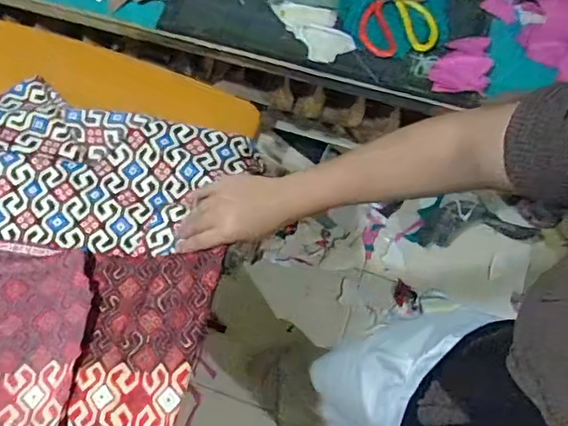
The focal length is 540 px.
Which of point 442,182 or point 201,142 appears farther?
point 201,142

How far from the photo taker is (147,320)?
22.59 inches

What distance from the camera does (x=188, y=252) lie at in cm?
59.2

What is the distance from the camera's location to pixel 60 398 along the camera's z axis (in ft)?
1.781

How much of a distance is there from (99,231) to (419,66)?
54.6 cm

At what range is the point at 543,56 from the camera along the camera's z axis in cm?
90.9

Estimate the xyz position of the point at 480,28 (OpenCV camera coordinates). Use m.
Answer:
(0.326, -0.307, 0.909)

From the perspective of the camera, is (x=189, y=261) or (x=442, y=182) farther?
(x=189, y=261)

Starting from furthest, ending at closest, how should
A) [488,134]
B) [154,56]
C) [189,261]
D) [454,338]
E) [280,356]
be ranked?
1. [280,356]
2. [154,56]
3. [189,261]
4. [454,338]
5. [488,134]

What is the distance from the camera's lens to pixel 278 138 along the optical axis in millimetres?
1408

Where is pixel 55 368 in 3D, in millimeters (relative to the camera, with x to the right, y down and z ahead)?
(-239, 163, 558)

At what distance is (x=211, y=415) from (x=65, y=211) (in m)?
0.729

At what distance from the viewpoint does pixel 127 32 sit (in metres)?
0.934

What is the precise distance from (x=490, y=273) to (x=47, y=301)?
106.9 centimetres

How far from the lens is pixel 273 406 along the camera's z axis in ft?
3.940

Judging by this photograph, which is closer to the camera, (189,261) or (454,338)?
(454,338)

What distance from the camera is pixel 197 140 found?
26.65 inches

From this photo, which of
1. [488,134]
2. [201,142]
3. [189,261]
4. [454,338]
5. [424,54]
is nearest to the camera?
[488,134]

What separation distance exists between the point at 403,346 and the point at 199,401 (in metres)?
0.721

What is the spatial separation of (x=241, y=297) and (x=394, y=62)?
698 millimetres

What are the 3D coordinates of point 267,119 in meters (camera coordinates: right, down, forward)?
(-0.040, -0.225, 1.295)

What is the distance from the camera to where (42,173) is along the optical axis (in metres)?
0.665

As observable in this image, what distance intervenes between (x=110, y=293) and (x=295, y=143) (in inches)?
35.14
